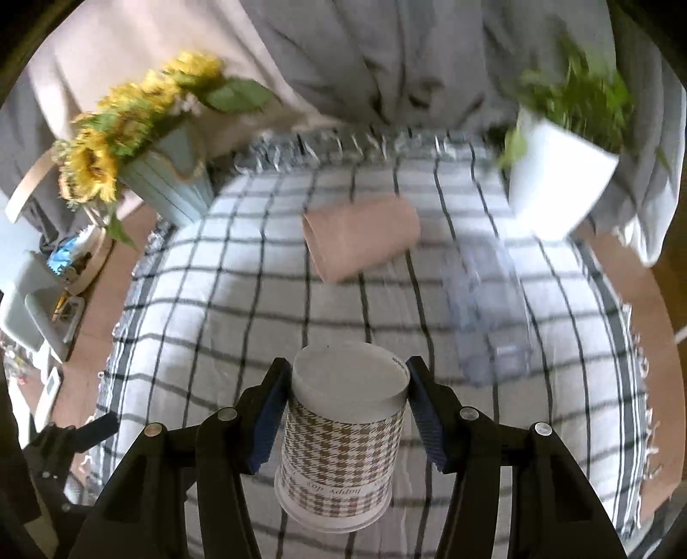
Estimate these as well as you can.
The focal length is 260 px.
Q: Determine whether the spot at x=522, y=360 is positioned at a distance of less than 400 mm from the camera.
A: Yes
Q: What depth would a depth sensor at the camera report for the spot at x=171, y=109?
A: 209 mm
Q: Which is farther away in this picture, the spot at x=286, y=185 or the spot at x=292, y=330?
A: The spot at x=286, y=185
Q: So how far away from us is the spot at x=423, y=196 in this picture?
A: 333 mm
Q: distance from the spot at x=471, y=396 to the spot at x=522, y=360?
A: 64 mm
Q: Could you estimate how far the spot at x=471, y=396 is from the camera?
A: 197 mm
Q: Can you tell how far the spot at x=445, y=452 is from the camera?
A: 62 mm
